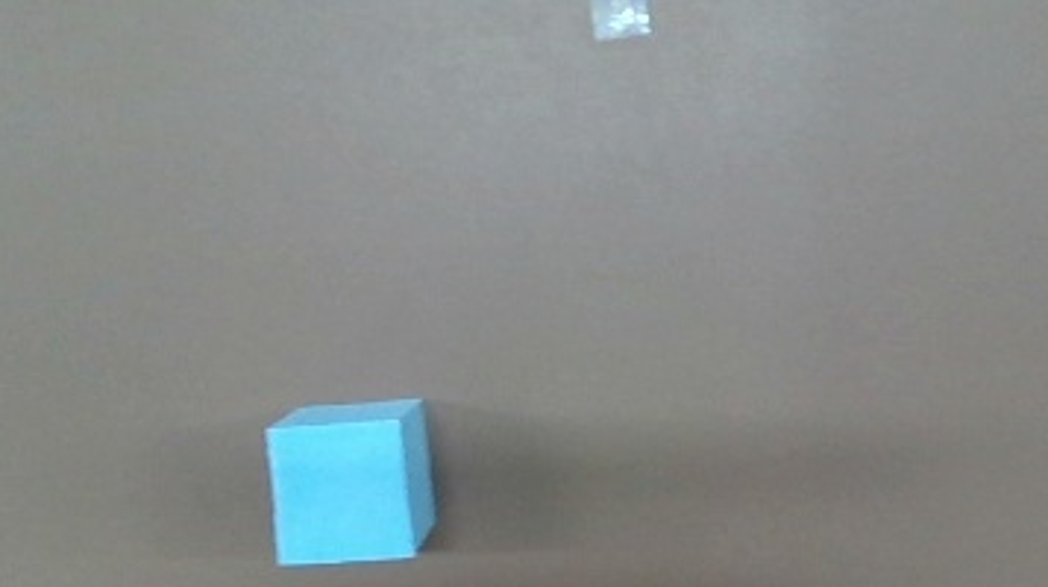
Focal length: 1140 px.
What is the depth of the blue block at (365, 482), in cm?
50.7
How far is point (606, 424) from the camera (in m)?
0.542
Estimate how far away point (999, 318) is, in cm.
53.2
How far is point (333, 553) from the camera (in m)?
0.491
